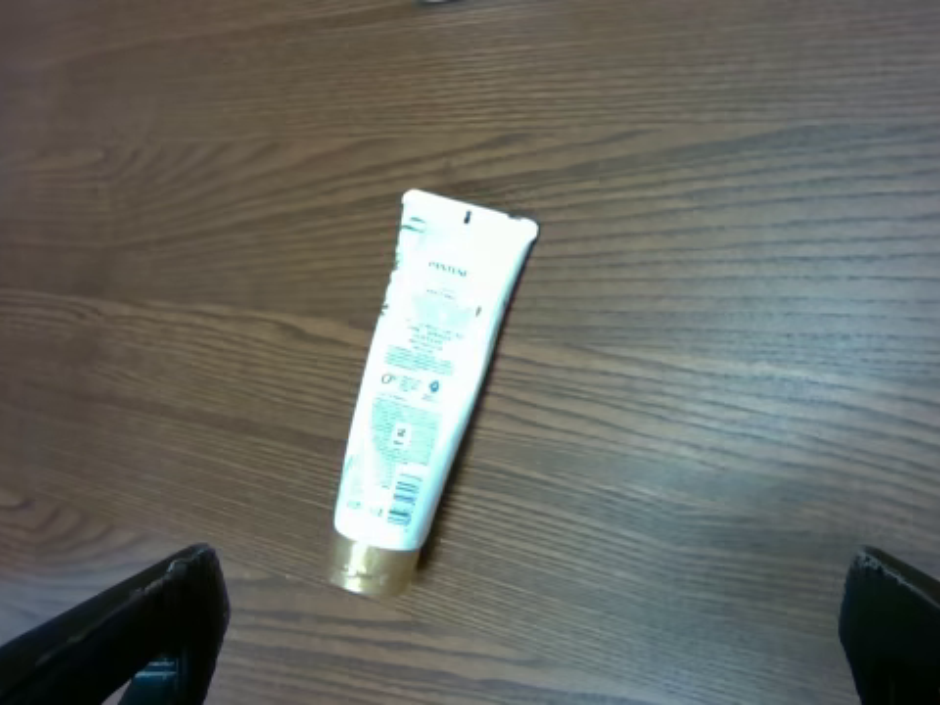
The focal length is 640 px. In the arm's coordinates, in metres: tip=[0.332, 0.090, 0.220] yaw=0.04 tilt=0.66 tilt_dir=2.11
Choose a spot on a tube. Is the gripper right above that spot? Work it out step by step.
Tube: pixel (465, 245)
Where the gripper would land: (698, 482)
Error right in the picture ≈ -0.119 m
Error up in the picture ≈ 0.126 m
Picture right, in the arm's axes = (cos(yaw), sin(yaw)) = (cos(0.04), sin(0.04)) = (0.999, 0.040)
Picture up, in the arm's axes = (-sin(yaw), cos(yaw)) = (-0.040, 0.999)
Move = error right * picture right + error up * picture up = -0.119 * (0.999, 0.040) + 0.126 * (-0.040, 0.999) = (-0.124, 0.121) m
New position = tip + move = (0.332, 0.090) + (-0.124, 0.121) = (0.208, 0.211) m
Distance to move = sqrt((-0.124)^2 + 0.121^2) = 0.173 m
Lined up (within 0.02 m)? 0.173 >= 0.02, so no
